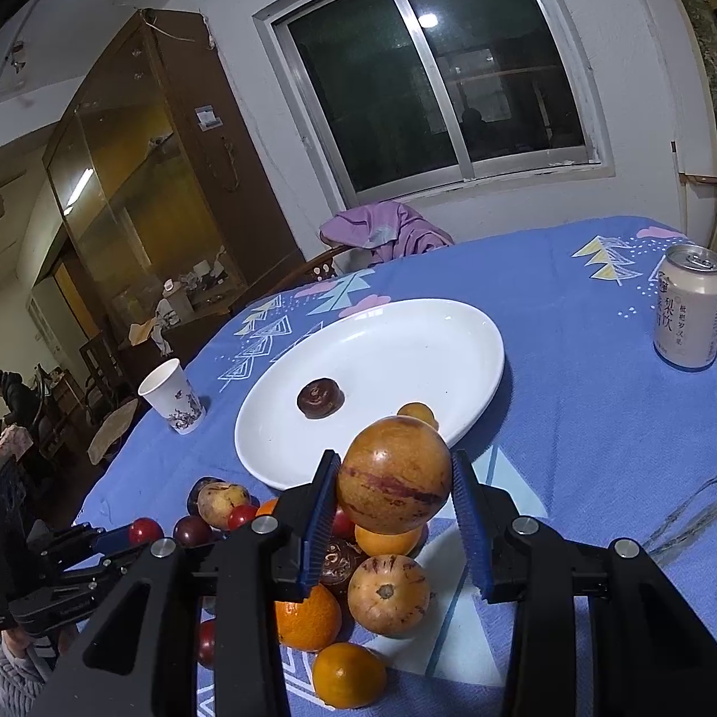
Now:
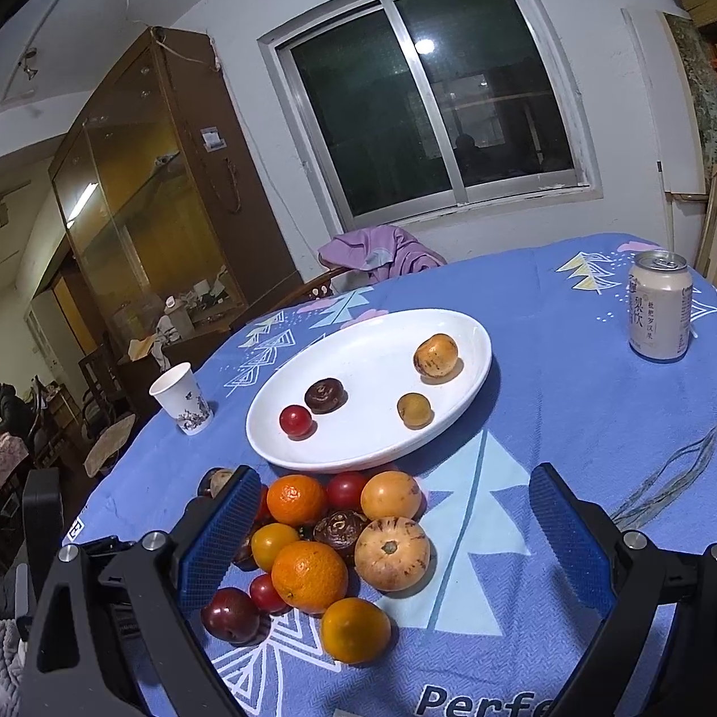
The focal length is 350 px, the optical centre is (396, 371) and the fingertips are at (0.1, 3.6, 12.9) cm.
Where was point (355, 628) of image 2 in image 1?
[347, 677]
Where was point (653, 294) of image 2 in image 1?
[686, 297]
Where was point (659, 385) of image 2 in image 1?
[690, 398]
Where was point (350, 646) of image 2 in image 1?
[343, 693]
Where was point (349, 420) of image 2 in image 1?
[346, 425]
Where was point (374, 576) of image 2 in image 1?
[369, 622]
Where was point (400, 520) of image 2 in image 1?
[397, 560]
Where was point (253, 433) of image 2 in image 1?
[241, 443]
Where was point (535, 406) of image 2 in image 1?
[553, 418]
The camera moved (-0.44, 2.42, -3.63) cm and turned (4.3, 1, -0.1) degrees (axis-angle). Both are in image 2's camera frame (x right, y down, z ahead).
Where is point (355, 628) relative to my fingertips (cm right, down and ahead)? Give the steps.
In image 1: (347, 677)
Lens distortion: too large to triangulate
Estimated depth ~ 13.9 cm
Right of the camera ~ -2.1 cm
Down from the camera ~ 12.8 cm
From the fingertips = (right, down, depth) - fingertips = (-2.1, 12.8, 13.9) - (0.1, 3.6, 12.9) = (-2.2, 9.2, 1.0) cm
Would closing now pinch that exact spot? no
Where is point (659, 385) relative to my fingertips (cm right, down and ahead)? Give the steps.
In image 1: (690, 398)
Lens distortion: too large to triangulate
Estimated depth ~ 23.8 cm
Right of the camera ~ 22.5 cm
Down from the camera ~ 1.2 cm
From the fingertips = (right, down, depth) - fingertips = (22.5, 1.2, 23.8) - (0.1, 3.6, 12.9) = (22.4, -2.4, 10.9) cm
Would closing now pinch that exact spot? no
